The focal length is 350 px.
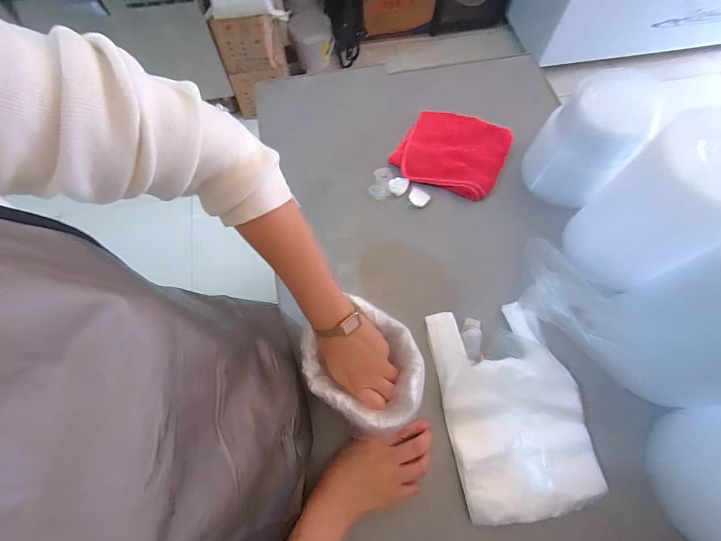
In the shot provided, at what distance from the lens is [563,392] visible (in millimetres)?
455

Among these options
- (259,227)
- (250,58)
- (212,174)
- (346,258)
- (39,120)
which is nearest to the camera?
(39,120)

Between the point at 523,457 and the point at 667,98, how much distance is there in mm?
2250

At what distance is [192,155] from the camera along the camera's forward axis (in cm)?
26.5

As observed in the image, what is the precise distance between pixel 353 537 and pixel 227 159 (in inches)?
17.67

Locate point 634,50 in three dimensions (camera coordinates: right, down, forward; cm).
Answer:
(146.2, -117.6, 185.5)

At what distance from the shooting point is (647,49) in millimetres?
1848

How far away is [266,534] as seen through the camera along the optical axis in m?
0.278

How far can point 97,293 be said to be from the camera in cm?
18.5

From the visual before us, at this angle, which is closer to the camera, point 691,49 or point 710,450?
point 710,450

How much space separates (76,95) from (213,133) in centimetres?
10.5

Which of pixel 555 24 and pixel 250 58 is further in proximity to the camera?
pixel 555 24

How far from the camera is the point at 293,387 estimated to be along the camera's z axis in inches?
15.33

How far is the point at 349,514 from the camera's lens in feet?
1.248

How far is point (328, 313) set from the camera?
396mm

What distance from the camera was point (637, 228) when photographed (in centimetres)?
47.9

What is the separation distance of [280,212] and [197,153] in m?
0.089

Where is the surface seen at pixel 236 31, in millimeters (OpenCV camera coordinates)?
(-483, -934, 1354)

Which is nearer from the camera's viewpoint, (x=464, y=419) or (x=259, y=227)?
(x=259, y=227)

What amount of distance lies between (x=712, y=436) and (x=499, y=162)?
1.530ft

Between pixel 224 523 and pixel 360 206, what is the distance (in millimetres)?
471

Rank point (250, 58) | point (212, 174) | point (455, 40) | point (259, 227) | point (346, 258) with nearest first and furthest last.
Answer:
point (212, 174)
point (259, 227)
point (346, 258)
point (250, 58)
point (455, 40)

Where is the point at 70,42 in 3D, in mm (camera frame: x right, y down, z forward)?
(-175, -138, 209)
